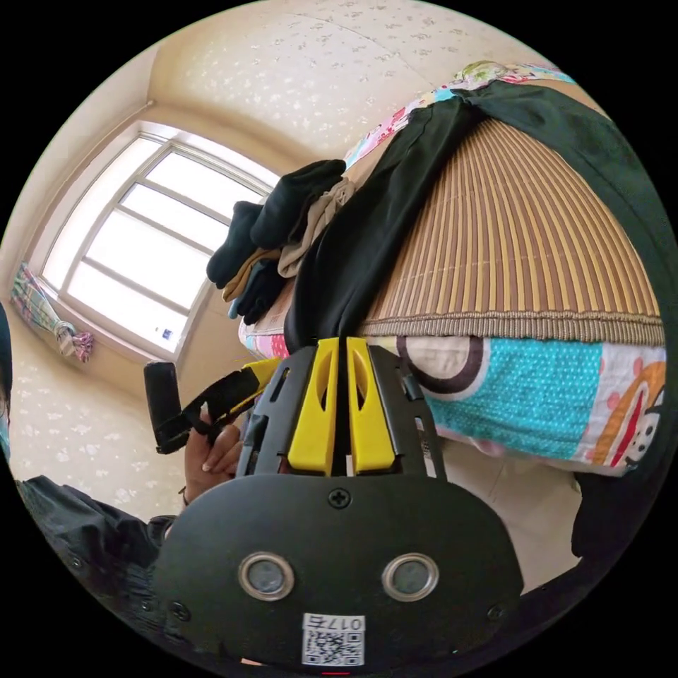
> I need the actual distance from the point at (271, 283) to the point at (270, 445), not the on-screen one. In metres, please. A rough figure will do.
0.48 m
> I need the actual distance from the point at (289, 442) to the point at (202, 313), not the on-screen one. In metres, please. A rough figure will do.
1.35 m
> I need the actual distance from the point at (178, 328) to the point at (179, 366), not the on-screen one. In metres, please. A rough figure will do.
0.27 m
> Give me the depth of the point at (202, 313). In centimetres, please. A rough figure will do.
108 cm
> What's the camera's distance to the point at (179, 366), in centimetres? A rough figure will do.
101 cm
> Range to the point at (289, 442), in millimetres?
64 mm
